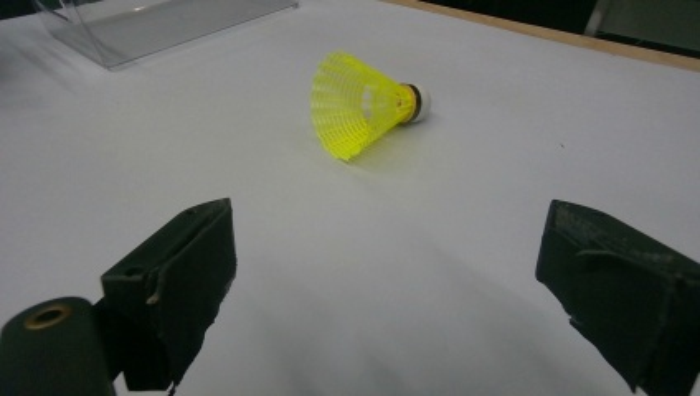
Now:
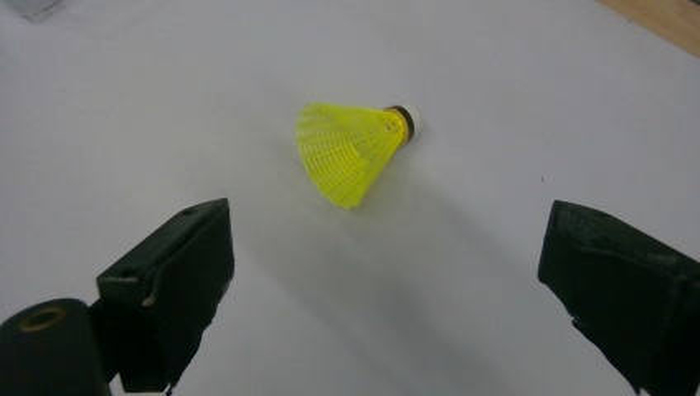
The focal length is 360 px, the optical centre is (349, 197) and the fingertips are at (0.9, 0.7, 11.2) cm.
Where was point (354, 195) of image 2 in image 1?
[356, 148]
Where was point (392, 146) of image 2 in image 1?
[398, 115]
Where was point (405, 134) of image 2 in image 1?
[412, 109]
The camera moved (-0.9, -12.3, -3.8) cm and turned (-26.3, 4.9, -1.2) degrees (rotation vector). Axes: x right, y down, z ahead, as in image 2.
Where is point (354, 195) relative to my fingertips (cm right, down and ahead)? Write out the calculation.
Same point in image 1: (356, 148)
Lens distortion: small
With the camera's turn undone = (356, 148) rotated by (26.3, -4.9, 1.2) degrees = (326, -47)
Shift in y = -47 - 195 = -242 px
Pixels from centre = -47 - 197 = -244 px
Depth = (focal length * move down - pixels from centre * move ahead) / shift = (360 * (-12.3) - (-244) * (-3.8)) / (-242) = (-4428 - 927.2) / (-242) = -5355.2 / (-242) = 22.1 cm
Right of the camera = (x - centre x) * depth / focal length = (354 - 349) * 22.1 / 360 = 0.3 cm
Down from the camera = (y - centre y) * depth / focal length = (195 - 197) * 22.1 / 360 = -0.1 cm
Offset = (right, down, depth) - fingertips = (0.3, -0.1, 22.1) - (0.9, 0.7, 11.2) = (-0.6, -0.8, 10.9) cm
Is that point where the fingertips would close? no
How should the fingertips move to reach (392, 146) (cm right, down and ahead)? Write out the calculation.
Same point in image 1: (398, 115)
Lens distortion: small
With the camera's turn undone = (398, 115) rotated by (26.3, -4.9, 1.2) degrees = (379, -93)
Shift in y = -93 - 146 = -239 px
Pixels from centre = -93 - 197 = -290 px
Depth = (focal length * move down - pixels from centre * move ahead) / shift = (360 * (-12.3) - (-290) * (-3.8)) / (-239) = (-4428 - 1102) / (-239) = -5530 / (-239) = 23.1 cm
Right of the camera = (x - centre x) * depth / focal length = (392 - 349) * 23.1 / 360 = 2.8 cm
Down from the camera = (y - centre y) * depth / focal length = (146 - 197) * 23.1 / 360 = -3.3 cm
Offset = (right, down, depth) - fingertips = (2.8, -3.3, 23.1) - (0.9, 0.7, 11.2) = (1.9, -4.0, 11.9) cm
Is that point where the fingertips would close? no
